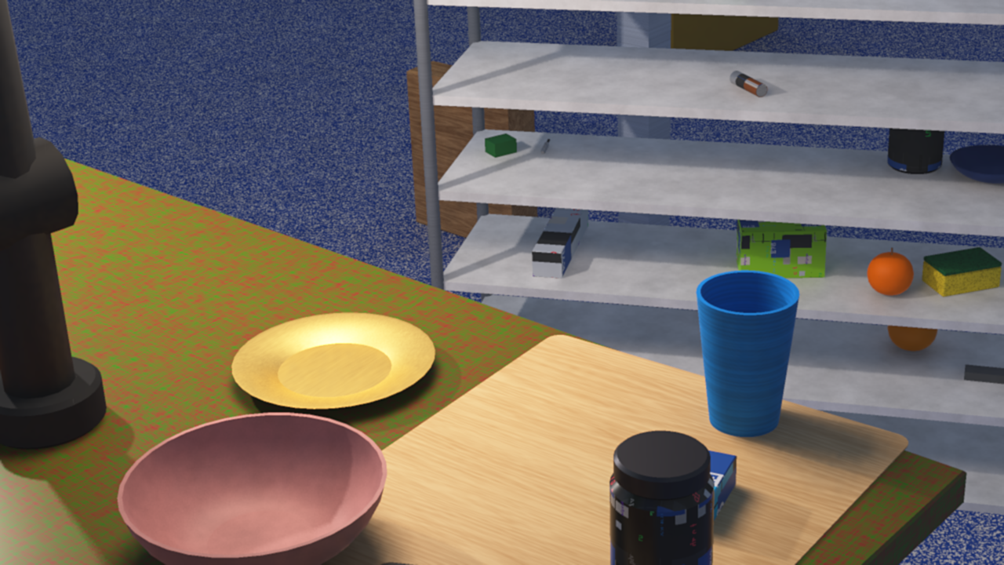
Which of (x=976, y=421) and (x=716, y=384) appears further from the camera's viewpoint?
(x=976, y=421)

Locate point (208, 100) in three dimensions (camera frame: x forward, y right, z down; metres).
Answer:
(3.989, -0.713, -0.441)

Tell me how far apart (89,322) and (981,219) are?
120.0cm

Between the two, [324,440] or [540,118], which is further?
[540,118]

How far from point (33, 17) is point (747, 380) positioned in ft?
12.917

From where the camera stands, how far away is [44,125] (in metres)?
3.874

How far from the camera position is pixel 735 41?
4.178m

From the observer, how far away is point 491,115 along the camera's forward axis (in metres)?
3.018

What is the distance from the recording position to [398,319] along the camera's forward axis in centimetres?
137.3

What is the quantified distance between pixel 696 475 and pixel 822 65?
1438mm

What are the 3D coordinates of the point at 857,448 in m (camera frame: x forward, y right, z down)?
(1.186, 0.257, 0.120)

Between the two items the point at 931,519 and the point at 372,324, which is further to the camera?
the point at 372,324

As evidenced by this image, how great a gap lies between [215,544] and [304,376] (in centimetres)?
23.7

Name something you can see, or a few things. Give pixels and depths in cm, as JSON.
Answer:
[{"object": "plate", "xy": [333, 360], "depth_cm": 133.3}, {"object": "bowl", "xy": [254, 491], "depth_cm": 114.8}]

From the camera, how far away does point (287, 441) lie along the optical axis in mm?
1160

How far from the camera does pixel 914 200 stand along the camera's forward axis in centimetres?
217.8

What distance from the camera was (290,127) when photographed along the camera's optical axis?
379.5 cm

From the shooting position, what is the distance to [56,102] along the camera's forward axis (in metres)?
4.022
